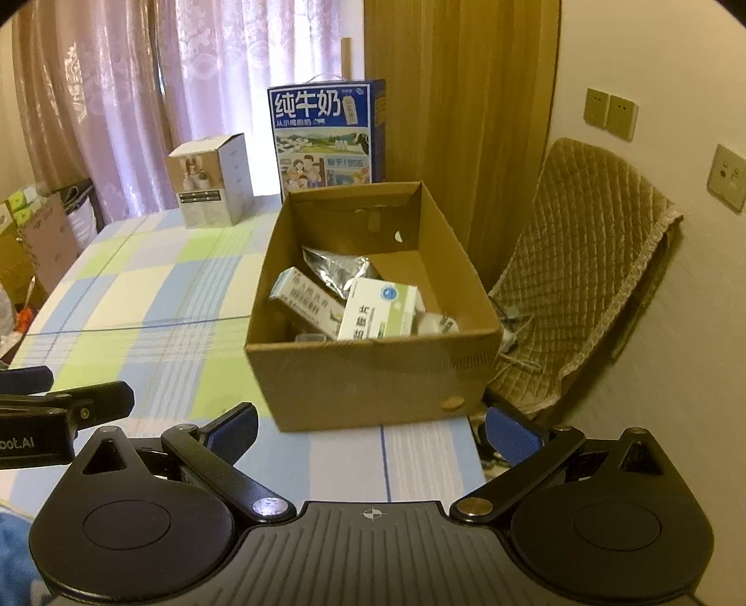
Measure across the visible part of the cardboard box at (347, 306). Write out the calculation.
Real span ≈ 21.6 cm
Edge pixels: (251, 314), (486, 295)
Span in pixels = √((486 − 251)² + (314 − 295)²) = 236 px
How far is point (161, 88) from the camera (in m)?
1.08
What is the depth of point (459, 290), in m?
0.38
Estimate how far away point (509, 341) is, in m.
0.84
